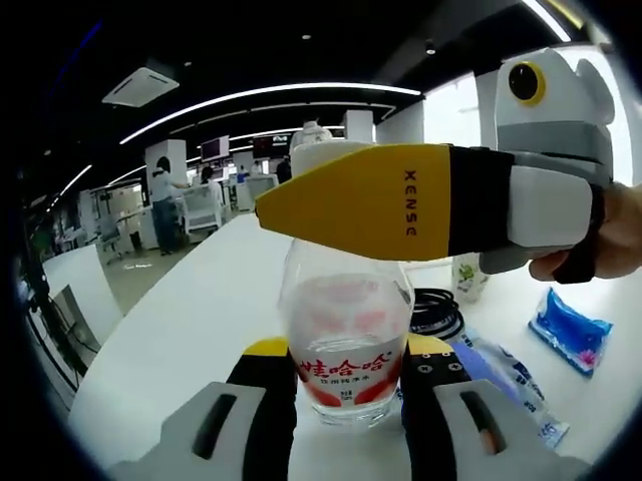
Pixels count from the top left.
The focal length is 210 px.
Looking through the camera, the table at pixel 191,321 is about 22.0 centimeters away.
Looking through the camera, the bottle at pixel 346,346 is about 7.5 centimeters away.
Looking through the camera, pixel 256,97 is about 347.1 centimeters away.
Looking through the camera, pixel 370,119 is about 497.2 centimeters away.
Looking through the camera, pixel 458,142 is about 290.5 centimeters away.
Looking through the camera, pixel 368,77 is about 306.4 centimeters away.
